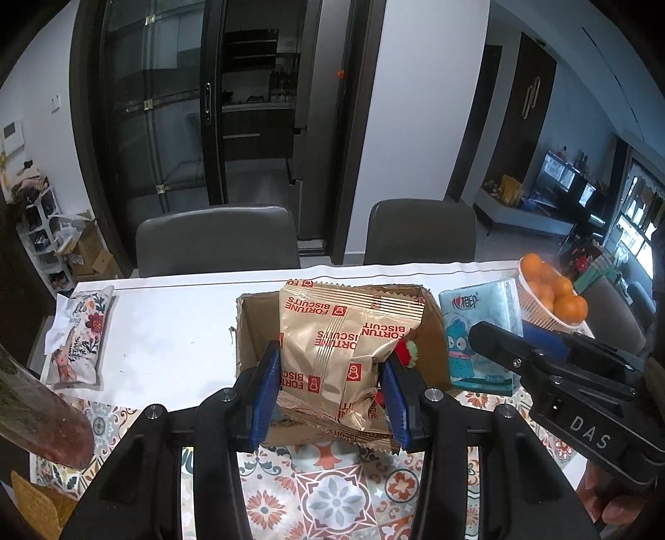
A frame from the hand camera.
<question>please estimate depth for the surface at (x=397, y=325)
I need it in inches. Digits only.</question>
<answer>4.1</answer>
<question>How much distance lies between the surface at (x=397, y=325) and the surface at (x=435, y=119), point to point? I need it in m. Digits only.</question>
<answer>1.396</answer>
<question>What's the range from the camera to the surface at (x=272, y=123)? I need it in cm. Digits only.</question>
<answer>253.5</answer>
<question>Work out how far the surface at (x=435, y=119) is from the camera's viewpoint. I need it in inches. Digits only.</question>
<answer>41.6</answer>
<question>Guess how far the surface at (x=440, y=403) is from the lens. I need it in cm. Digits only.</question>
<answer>7.0</answer>
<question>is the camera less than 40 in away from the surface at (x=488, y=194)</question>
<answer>no</answer>
